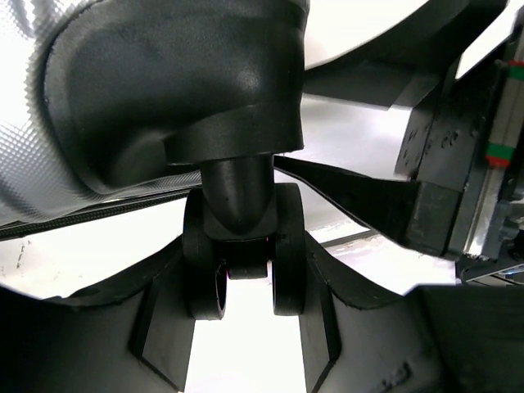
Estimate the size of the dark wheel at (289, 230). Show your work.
Actual size ≈ 5.0 cm
Edges: (289, 183), (289, 315)
Size in the image = 315 - 183 = 132 px
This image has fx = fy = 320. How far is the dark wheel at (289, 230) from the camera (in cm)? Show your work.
Depth = focal length × actual size / size in the image = 320 × 5.0 / 132 = 12.1 cm
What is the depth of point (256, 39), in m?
0.083
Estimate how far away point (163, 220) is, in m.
0.308
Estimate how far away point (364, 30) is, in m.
0.316
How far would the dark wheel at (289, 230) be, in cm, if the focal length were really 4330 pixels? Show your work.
Depth = focal length × actual size / size in the image = 4330 × 5.0 / 132 = 164.0 cm
